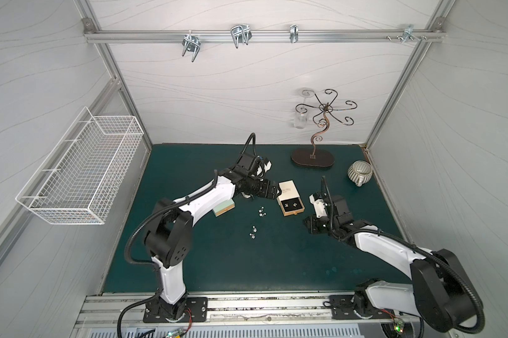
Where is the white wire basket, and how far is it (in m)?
(80, 181), 0.695 m
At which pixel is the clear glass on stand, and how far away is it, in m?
(300, 119), 1.063 m
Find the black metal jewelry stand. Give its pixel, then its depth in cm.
(312, 157), 117.2 cm
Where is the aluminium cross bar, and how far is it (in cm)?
(426, 37), 80.8 cm
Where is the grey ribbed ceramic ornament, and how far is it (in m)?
(360, 171), 1.113 m
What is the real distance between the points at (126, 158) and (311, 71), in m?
0.775
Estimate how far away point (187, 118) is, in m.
1.158
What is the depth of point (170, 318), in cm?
68.0
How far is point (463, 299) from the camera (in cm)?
42.9
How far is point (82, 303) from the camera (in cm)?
75.7
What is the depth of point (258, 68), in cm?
92.1
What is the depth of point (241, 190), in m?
0.679
